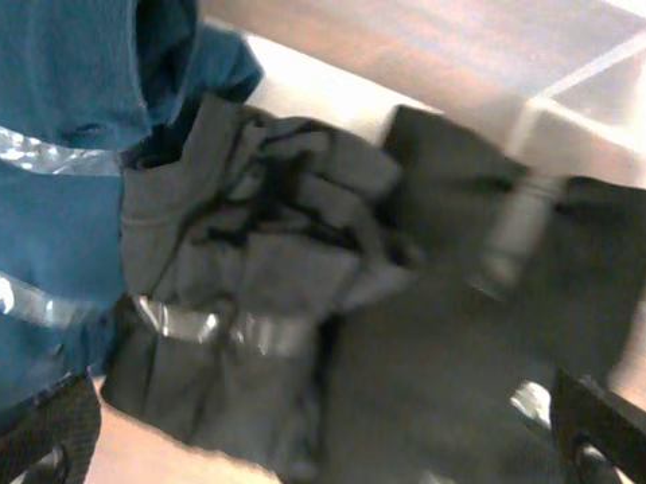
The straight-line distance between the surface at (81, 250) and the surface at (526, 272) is 6.8 inches.
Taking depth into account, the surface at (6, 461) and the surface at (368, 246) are 5.0 inches apart.
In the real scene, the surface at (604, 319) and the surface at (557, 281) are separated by 0.9 inches, point to point.
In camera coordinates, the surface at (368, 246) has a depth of 6.7 inches.
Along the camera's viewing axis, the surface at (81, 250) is 6.4 inches out.
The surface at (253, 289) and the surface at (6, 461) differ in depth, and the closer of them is the surface at (6, 461).
